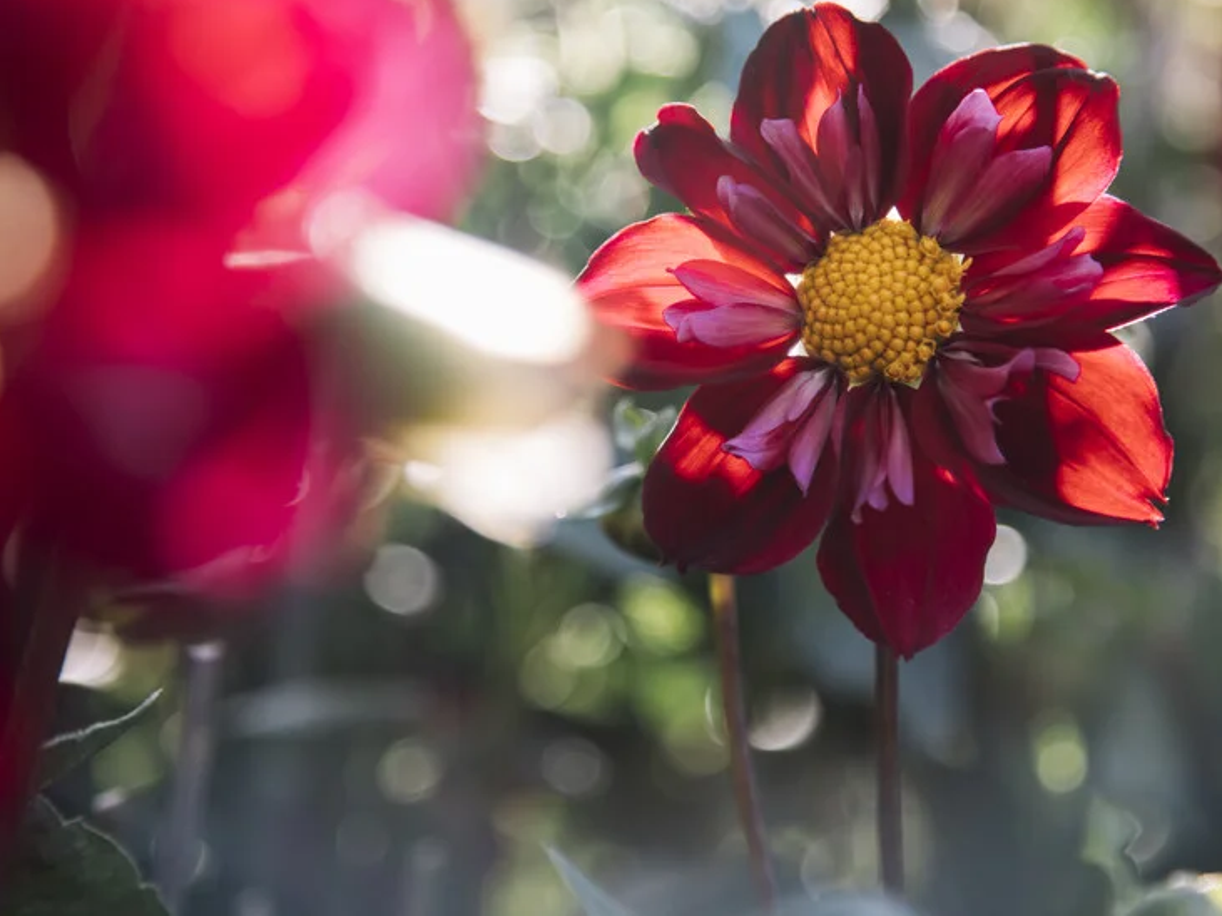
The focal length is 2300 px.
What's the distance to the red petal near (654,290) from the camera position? Estimated at 27.0 cm.
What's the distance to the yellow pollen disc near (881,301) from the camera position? Estimated at 26.7 cm.
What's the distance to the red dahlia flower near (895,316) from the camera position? Estimated at 26.7 cm.
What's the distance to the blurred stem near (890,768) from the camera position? Estimated at 25.7 cm.
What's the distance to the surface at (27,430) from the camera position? Estimated at 20.2 cm.
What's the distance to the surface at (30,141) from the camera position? Estimated at 20.4 cm.
